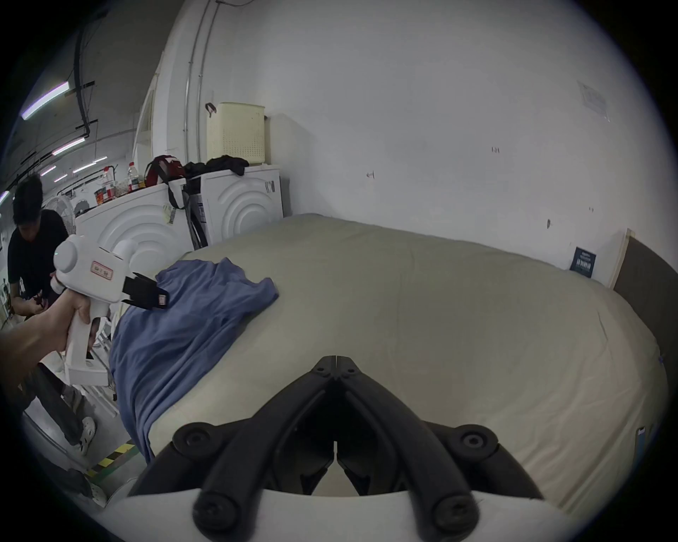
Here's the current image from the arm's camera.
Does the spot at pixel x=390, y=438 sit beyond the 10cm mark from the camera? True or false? False.
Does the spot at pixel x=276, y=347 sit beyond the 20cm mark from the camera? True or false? True.
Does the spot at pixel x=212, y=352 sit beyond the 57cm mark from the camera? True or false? False.
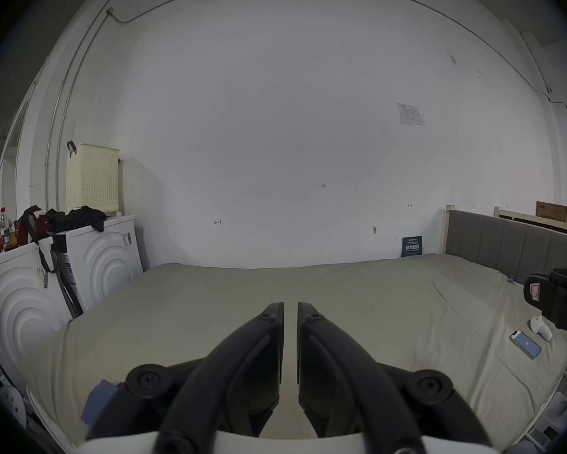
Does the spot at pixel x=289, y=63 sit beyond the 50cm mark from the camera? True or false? True.
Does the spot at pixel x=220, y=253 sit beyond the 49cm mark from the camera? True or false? True.
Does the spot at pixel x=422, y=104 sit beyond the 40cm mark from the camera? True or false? True.
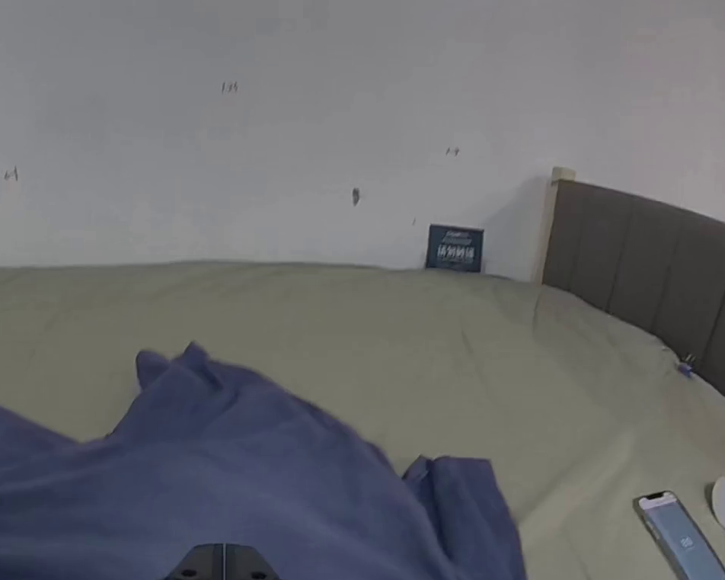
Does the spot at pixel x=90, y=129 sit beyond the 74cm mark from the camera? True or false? True.
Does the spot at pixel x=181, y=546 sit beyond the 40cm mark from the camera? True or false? False.
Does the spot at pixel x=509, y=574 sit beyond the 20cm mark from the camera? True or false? True.
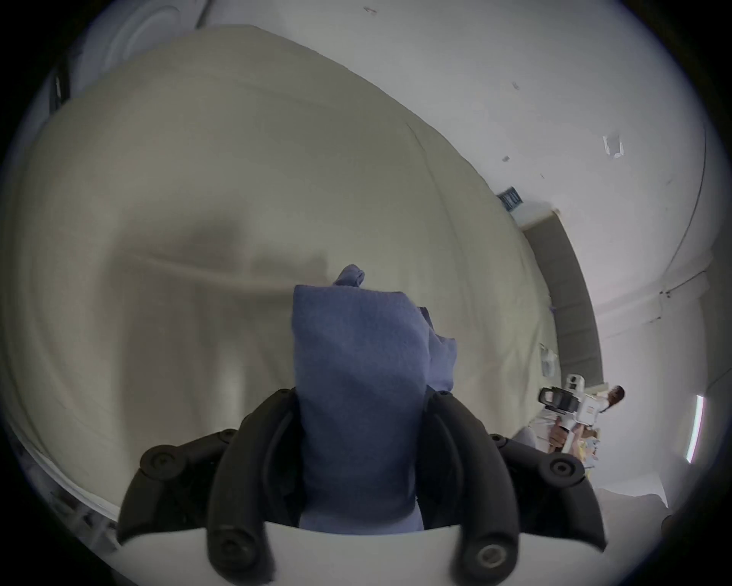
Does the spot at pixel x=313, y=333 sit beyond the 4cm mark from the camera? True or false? True.
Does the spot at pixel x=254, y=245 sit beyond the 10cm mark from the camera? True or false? True.
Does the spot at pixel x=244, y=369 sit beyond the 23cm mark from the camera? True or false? False.
